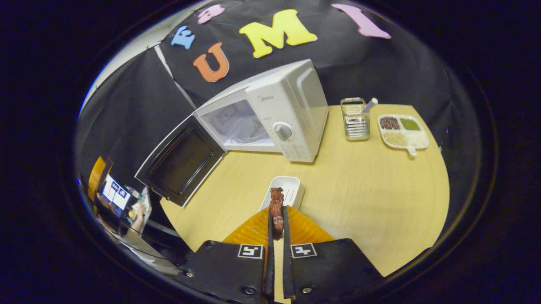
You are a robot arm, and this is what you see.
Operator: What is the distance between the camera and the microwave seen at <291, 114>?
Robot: About 25 centimeters.
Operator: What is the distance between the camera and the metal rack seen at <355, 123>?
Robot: About 35 centimeters.
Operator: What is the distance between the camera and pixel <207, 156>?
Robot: About 55 centimeters.
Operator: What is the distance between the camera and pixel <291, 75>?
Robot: About 24 centimeters.
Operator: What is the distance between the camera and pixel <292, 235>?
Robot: About 9 centimeters.
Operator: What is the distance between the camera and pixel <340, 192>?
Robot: About 27 centimeters.
